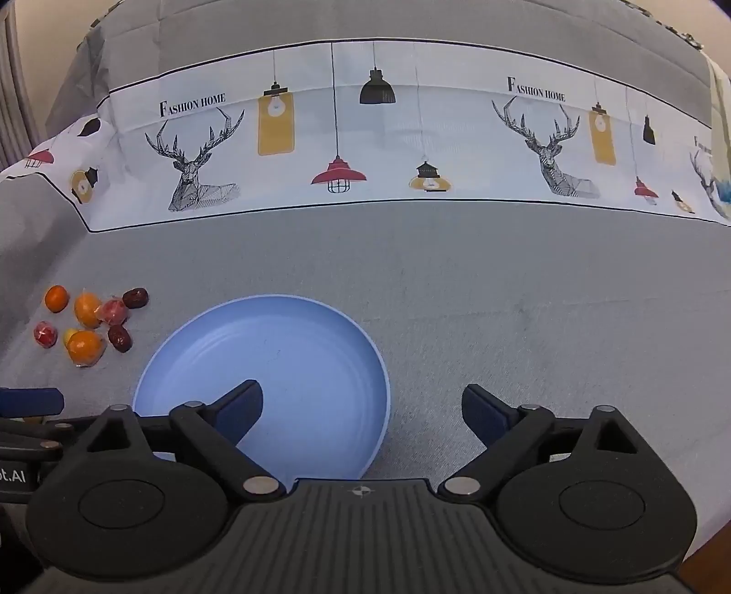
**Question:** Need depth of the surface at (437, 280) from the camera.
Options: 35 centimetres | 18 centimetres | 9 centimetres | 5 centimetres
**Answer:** 35 centimetres

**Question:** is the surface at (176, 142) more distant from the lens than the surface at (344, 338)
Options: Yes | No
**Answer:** Yes

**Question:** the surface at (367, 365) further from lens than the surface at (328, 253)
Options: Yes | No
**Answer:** No

